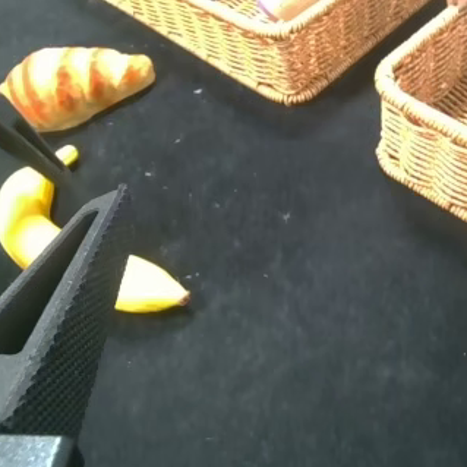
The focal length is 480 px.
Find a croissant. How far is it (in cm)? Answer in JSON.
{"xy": [66, 81], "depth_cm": 39.4}
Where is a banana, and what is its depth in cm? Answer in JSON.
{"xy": [151, 292], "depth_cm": 28.1}
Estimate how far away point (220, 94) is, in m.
0.400
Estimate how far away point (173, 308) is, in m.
0.301
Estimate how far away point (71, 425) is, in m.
0.088
